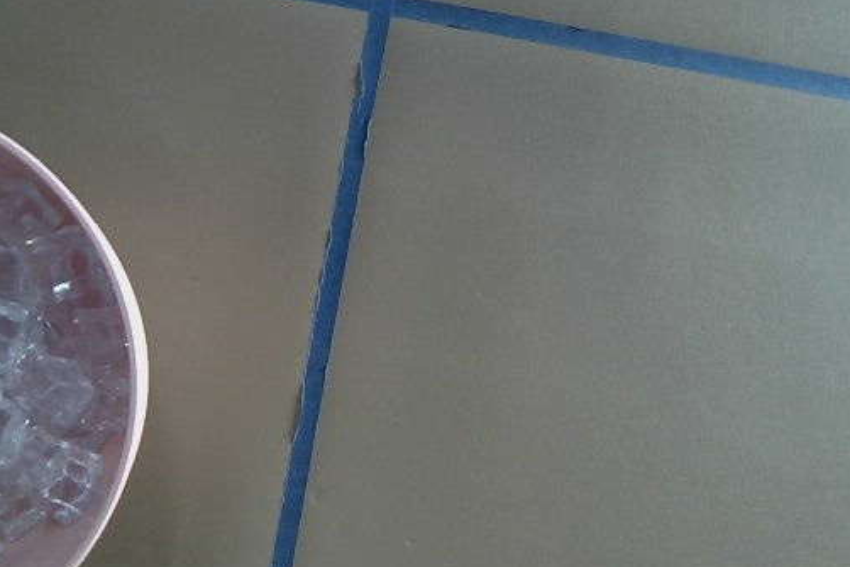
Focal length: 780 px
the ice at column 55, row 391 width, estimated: 3.0 centimeters.
